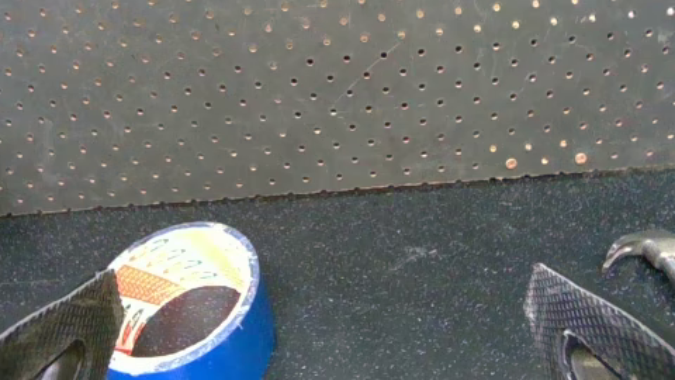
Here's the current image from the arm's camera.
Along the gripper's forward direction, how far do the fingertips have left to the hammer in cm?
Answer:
Around 13.0 cm
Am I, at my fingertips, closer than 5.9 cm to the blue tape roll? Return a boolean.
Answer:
False
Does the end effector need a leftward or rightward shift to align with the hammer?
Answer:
Right
